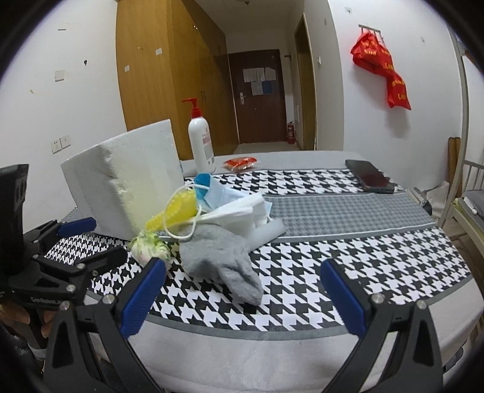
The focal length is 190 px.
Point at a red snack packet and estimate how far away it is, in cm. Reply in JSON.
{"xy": [242, 163], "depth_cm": 43.9}
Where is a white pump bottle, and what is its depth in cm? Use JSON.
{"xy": [201, 142], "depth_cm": 41.1}
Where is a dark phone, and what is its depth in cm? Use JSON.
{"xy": [369, 175], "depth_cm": 33.3}
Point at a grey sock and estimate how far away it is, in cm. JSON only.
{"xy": [221, 260], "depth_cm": 15.8}
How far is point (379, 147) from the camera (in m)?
1.103
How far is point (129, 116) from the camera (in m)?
1.342
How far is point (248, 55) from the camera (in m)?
2.823
